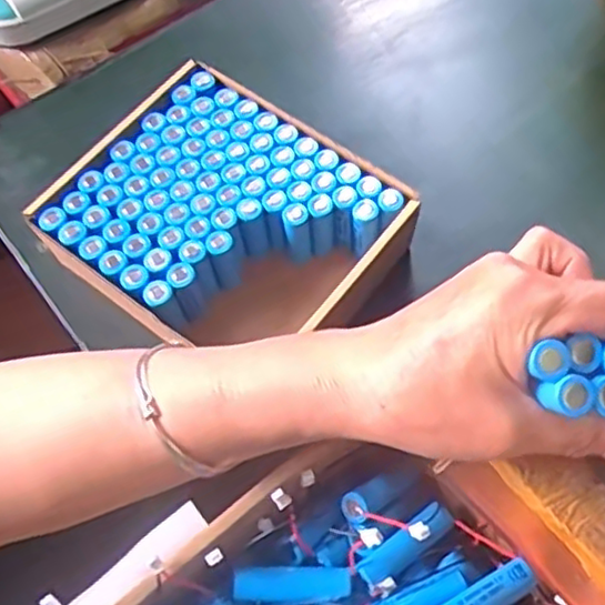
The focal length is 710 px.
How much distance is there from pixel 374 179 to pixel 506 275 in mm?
164

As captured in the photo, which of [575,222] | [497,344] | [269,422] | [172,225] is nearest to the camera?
[497,344]

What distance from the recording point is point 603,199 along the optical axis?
0.45 metres

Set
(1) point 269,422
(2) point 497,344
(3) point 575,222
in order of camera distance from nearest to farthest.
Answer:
(2) point 497,344, (1) point 269,422, (3) point 575,222

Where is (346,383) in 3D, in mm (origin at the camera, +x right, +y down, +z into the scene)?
(16, 29, 259)

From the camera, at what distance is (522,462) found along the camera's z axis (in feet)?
0.89

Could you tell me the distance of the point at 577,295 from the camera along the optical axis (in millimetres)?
231

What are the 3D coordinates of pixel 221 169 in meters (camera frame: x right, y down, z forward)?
(-0.044, -0.074, 0.397)

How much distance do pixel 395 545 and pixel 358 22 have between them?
366 millimetres

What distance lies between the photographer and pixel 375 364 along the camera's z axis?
257 mm

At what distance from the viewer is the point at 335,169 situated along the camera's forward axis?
0.39 m

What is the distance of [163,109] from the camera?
16.30 inches

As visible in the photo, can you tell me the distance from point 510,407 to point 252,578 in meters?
0.14

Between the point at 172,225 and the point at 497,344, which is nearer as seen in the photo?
the point at 497,344

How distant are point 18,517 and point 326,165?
0.22 meters

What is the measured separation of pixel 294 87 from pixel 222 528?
0.33 metres

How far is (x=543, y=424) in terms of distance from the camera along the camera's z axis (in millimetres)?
242

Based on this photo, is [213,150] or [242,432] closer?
[242,432]

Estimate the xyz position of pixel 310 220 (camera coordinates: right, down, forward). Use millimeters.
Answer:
(5, -45, 385)

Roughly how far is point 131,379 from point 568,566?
0.615ft

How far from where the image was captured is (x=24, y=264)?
1.477 ft

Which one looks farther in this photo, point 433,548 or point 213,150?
point 213,150

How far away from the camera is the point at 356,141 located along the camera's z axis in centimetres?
46.1
